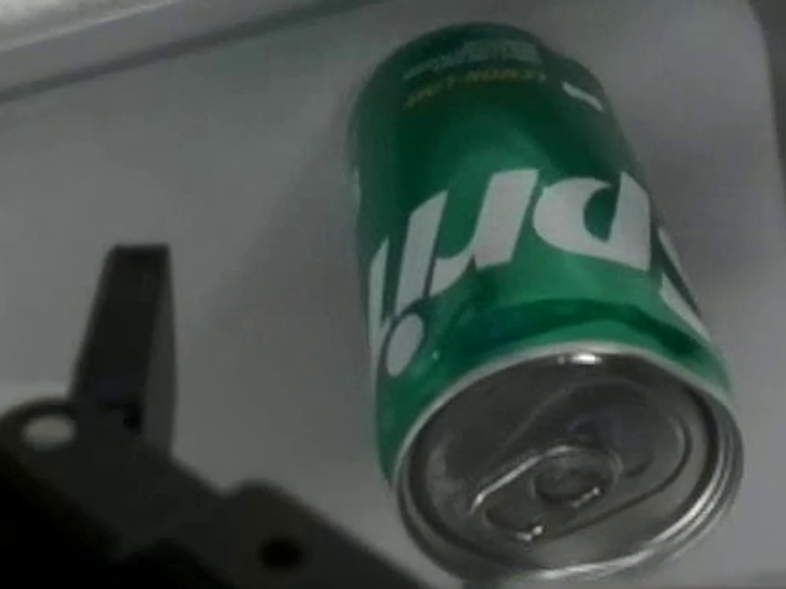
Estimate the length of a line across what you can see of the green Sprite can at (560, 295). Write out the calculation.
Real size ≈ 5.3 cm
Endpoints: (366, 312), (687, 285)
Size in pixels = sqrt((687 - 366)^2 + (312 - 285)^2) = 322 px
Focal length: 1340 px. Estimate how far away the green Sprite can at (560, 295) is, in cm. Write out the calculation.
Depth = focal length * real size / size in pixels = 1340 * 5.3 / 322 = 22.1 cm
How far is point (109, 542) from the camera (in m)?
0.097
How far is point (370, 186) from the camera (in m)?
0.257
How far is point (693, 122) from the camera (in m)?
0.299
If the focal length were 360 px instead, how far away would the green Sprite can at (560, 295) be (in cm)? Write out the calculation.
Depth = focal length * real size / size in pixels = 360 * 5.3 / 322 = 5.9 cm
